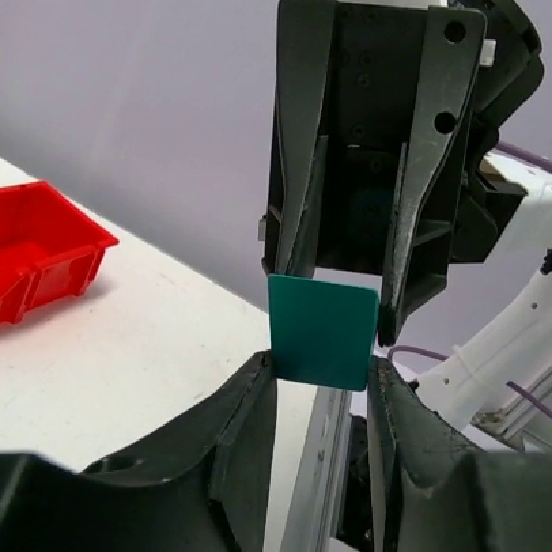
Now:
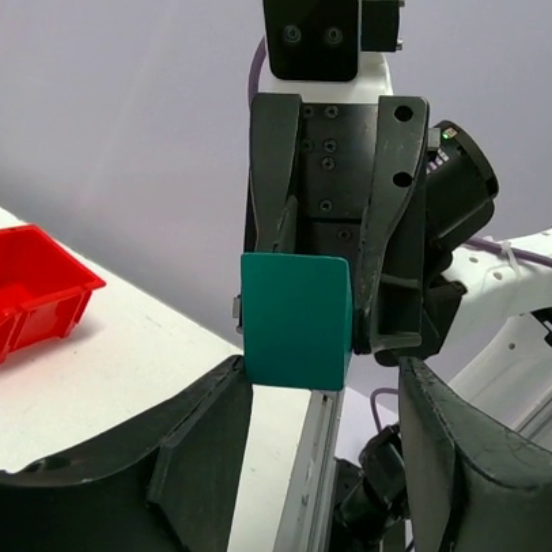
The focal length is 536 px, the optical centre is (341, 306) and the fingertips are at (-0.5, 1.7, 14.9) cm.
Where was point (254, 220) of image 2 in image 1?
[281, 165]
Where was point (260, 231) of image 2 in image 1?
[287, 184]
